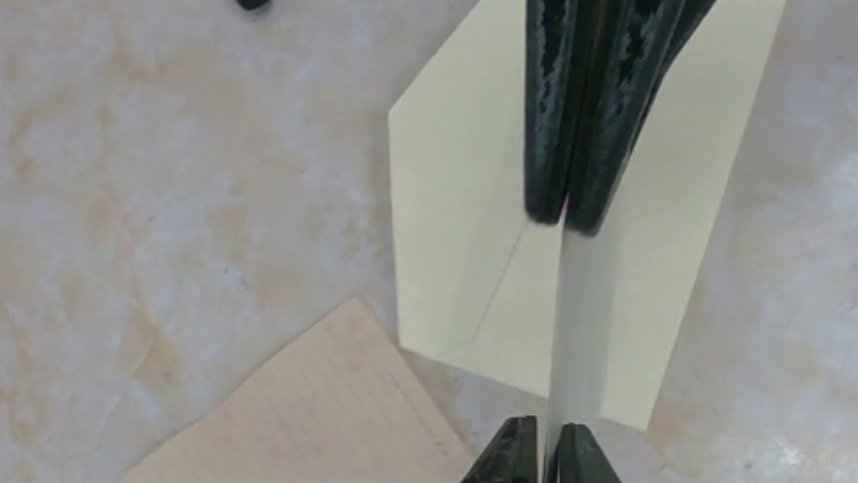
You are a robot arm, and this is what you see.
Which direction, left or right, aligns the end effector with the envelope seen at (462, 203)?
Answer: Left for the envelope seen at (462, 203).
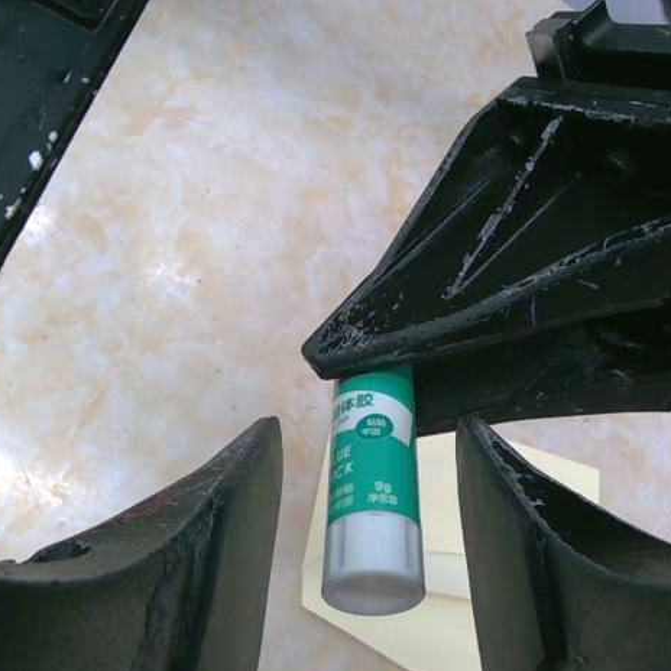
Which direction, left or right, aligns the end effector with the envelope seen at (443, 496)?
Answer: Right for the envelope seen at (443, 496).
